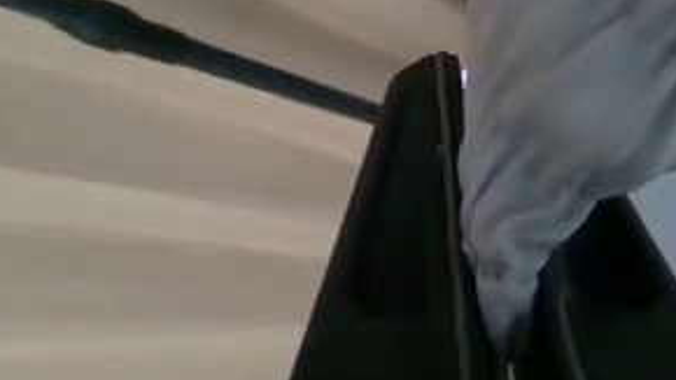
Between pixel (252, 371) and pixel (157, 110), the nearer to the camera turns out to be pixel (157, 110).
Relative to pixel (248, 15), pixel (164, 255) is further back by 6.3 inches.
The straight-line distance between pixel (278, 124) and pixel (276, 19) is 5.7 inches.
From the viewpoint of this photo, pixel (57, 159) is 32.3 inches away.
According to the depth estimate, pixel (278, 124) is 37.7 inches from the camera.
